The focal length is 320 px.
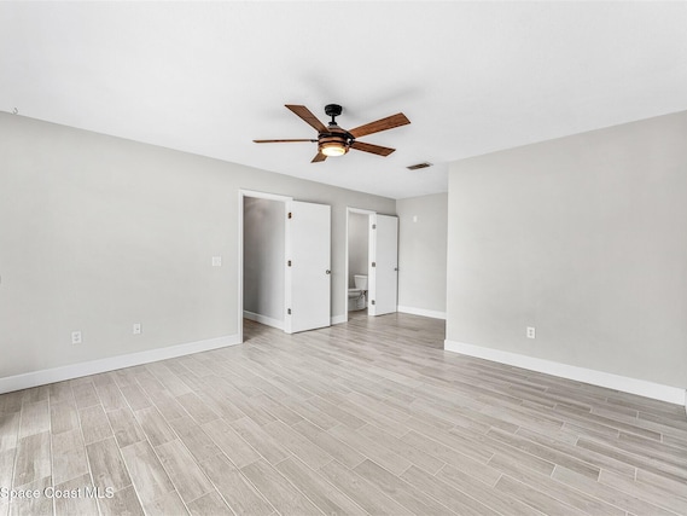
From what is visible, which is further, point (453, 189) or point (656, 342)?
point (453, 189)

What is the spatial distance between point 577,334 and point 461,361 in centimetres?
116

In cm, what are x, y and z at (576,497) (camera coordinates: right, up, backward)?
(118, -121, -166)

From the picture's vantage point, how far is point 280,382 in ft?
10.1

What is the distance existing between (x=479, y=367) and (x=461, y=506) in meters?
2.15

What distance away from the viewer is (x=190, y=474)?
5.85ft

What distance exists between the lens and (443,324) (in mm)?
5712

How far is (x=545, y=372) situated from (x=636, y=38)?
292cm

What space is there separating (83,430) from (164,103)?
97.8 inches

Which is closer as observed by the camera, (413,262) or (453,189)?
(453,189)

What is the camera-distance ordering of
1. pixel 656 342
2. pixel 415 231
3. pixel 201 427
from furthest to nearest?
pixel 415 231
pixel 656 342
pixel 201 427

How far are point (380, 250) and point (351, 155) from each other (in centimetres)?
286

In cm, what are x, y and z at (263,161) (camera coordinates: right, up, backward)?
(-102, 124, -412)

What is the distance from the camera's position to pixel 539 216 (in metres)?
3.47

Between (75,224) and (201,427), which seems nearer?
(201,427)

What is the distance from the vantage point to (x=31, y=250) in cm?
286

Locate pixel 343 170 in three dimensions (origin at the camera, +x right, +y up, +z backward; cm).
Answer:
(0, 123, -457)

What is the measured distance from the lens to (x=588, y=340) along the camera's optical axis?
124 inches

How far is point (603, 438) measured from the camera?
2209 mm

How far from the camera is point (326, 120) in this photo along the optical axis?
9.35 ft

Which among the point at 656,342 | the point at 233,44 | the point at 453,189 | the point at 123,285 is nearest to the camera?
the point at 233,44

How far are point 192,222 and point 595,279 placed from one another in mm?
4332

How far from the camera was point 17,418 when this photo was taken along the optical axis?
2.32 m
